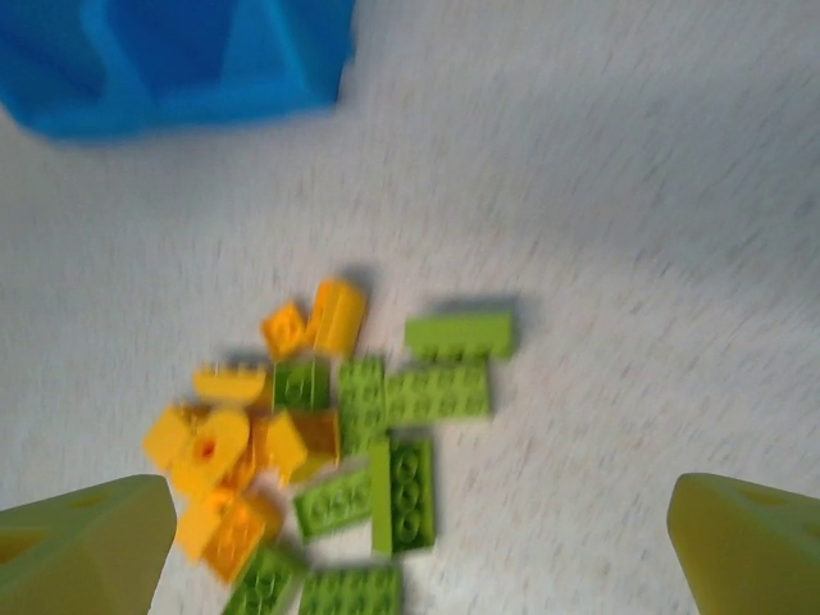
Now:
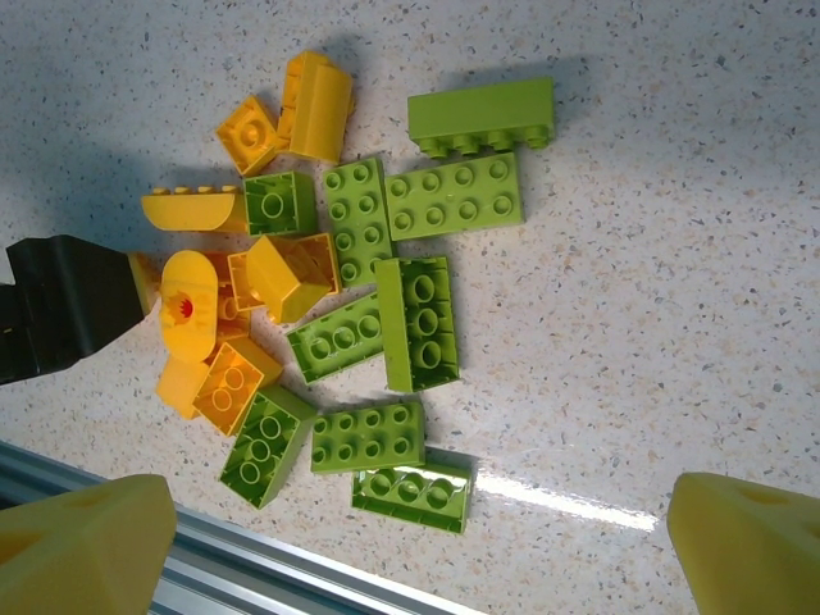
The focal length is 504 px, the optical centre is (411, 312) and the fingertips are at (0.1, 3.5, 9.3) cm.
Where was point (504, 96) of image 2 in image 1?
[476, 320]
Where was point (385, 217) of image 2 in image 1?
[382, 404]
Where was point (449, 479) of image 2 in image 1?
out of view
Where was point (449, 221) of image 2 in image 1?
[432, 412]
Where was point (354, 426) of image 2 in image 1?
[339, 587]
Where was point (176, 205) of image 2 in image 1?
[219, 379]
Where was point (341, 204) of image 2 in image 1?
[349, 391]
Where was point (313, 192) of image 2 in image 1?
[328, 379]
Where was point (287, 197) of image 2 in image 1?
[307, 382]
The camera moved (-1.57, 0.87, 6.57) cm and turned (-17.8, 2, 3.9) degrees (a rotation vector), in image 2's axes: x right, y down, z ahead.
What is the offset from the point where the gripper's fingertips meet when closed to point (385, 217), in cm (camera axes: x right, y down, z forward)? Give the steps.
Same point in image 1: (382, 404)
Lens distortion: small
Without the rotation = (382, 404) rotated by (17.8, -2, -3.9) degrees = (365, 249)
Parallax in y = 249 - 217 = 32 px
Pixels from centre = 249 - 312 = -63 px
Depth = (focal length * move down - pixels from centre * move ahead) / parallax = (504 * 0.87 - (-63) * 6.57) / 32 = (438.48 - (-413.91)) / 32 = 852.39 / 32 = 26.6 cm
Right of the camera = (x - centre x) * depth / focal length = (385 - 411) * 26.6 / 504 = -1.4 cm
Down from the camera = (y - centre y) * depth / focal length = (217 - 312) * 26.6 / 504 = -5.0 cm
From the fingertips = (right, down, depth) - fingertips = (-1.4, -5.0, 26.6) - (0.1, 3.5, 9.3) = (-1.5, -8.5, 17.3) cm
Is that point where the fingertips would close? no
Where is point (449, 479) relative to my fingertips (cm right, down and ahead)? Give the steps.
Same point in image 1: out of view, so can't triangulate
Depth ~ 26.2 cm
Right of the camera = (x - centre x) * depth / focal length = (449 - 411) * 26.2 / 504 = 2.0 cm
Down from the camera = (y - centre y) * depth / focal length = (479 - 312) * 26.2 / 504 = 8.7 cm
From the fingertips = (right, down, depth) - fingertips = (2.0, 8.7, 26.2) - (0.1, 3.5, 9.3) = (1.9, 5.2, 16.9) cm
Is that point where the fingertips would close? no
